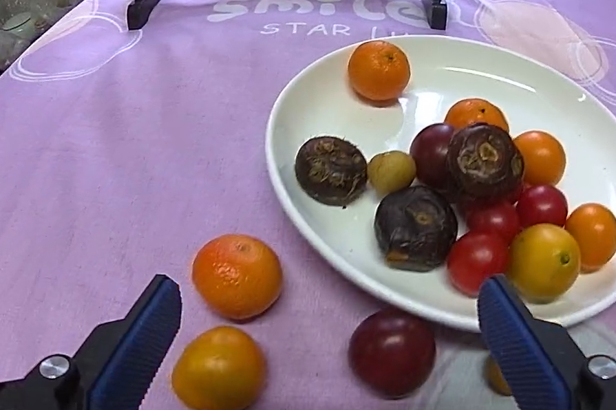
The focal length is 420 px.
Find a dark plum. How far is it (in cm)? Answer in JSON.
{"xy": [391, 351], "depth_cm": 15.6}
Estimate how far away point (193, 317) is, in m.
0.196
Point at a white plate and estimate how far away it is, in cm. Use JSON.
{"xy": [575, 118], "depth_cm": 29.1}
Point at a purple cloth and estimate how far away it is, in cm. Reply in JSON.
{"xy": [60, 164], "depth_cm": 26.1}
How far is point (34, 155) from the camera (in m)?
0.265
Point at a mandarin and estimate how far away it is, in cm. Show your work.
Location: (237, 276)
Endpoints: (205, 243), (269, 307)
Span in the image = sqrt((269 - 205)^2 + (307 - 243)^2) = 91 px
Physical span: about 4.2 cm
Depth = focal length * physical span / span in the image = 420 * 4.2 / 91 = 19.4 cm
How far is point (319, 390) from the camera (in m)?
0.173
